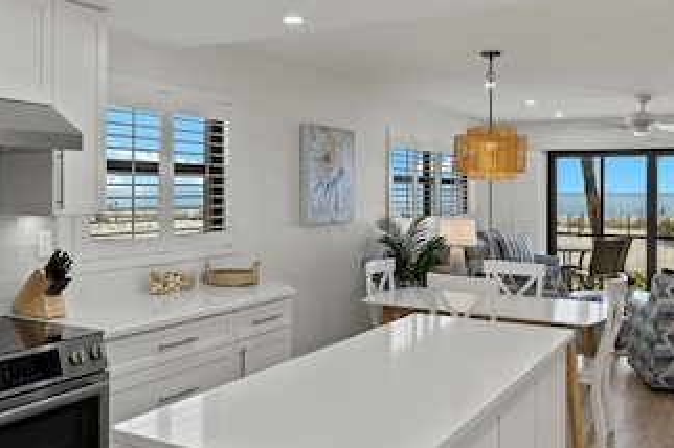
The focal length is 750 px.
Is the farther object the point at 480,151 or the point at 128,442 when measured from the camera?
the point at 480,151

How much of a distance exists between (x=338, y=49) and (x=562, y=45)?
4.73ft

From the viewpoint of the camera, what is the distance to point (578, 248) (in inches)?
405

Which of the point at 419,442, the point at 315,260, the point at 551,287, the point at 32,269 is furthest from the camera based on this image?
the point at 551,287

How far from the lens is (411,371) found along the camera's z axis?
246 centimetres

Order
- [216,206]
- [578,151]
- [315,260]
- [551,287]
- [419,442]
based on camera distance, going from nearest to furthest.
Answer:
1. [419,442]
2. [216,206]
3. [315,260]
4. [551,287]
5. [578,151]

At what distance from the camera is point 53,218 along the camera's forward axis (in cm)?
352

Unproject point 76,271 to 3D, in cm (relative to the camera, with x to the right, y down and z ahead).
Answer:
(-130, 23, 369)

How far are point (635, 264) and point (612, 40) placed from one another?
5.85 metres

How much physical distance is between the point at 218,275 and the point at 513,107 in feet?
16.5

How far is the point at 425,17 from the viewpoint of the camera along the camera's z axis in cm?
385

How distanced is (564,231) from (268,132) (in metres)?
6.27

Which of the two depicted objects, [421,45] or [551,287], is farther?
[551,287]

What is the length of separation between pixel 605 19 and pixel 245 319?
257 centimetres

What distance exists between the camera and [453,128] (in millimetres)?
8937

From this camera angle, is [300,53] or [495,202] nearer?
[300,53]

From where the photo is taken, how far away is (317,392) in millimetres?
2208

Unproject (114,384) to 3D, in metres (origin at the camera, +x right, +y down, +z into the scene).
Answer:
(-0.92, 0.66, 3.09)

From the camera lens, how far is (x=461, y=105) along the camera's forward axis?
26.9 feet

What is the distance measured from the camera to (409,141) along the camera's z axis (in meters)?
7.57

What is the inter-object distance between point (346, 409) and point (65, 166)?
6.03 feet

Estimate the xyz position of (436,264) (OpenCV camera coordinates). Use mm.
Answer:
(877, 360, 6852)

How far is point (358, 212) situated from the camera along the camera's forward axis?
257 inches
